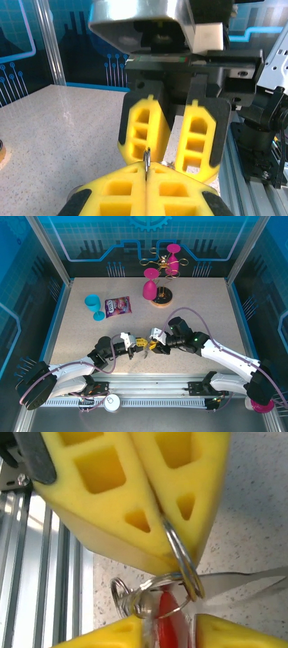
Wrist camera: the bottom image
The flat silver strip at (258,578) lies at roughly 25.9 cm from the camera.
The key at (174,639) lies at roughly 9.0 cm from the camera.
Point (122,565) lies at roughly 29.0 cm from the camera.
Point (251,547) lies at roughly 27.7 cm from the camera.
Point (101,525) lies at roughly 6.4 cm from the camera.
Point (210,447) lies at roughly 6.5 cm from the camera.
